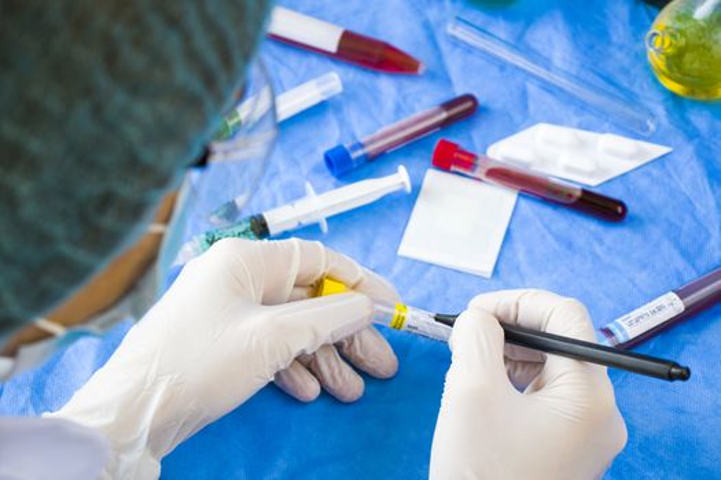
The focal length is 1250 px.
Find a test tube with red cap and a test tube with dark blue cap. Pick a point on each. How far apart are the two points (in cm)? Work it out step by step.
Test tube with red cap: at (526, 181), depth ≈ 69.1 cm
Test tube with dark blue cap: at (398, 135), depth ≈ 70.9 cm
Gap in the image plane ≈ 7.5 cm
Depth gap = 70.9 − 69.1 = 1.8 cm
Distance = √(gap in the image plane² + depth gap²) = √(7.5² + 1.8²) = 7.7 cm
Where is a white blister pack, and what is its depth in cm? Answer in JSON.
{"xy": [574, 152], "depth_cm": 70.6}
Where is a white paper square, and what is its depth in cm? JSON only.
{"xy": [458, 222], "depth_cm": 68.4}
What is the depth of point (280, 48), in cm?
75.3
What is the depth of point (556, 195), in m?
0.69
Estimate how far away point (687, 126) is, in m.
0.72
